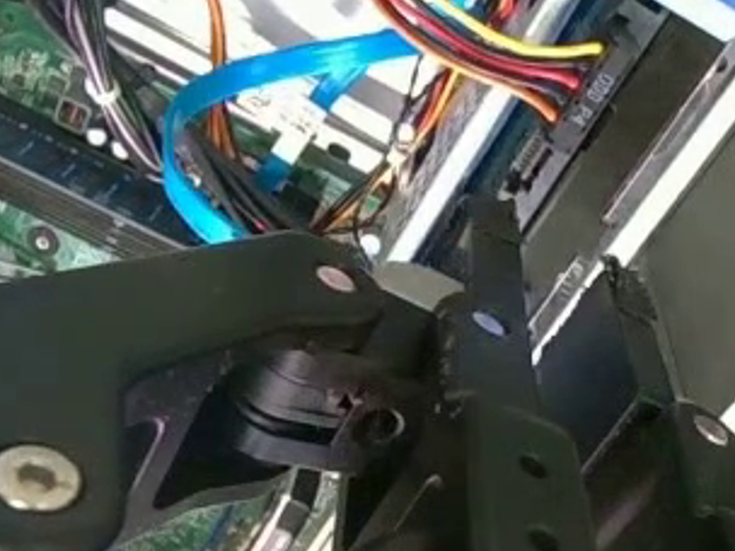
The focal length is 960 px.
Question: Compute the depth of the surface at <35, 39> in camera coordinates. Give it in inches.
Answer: About 13.4 in.

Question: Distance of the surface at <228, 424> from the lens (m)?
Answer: About 0.109 m.

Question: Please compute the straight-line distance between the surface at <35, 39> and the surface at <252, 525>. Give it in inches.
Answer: About 7.2 in.

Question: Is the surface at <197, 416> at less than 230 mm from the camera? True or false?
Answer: True.

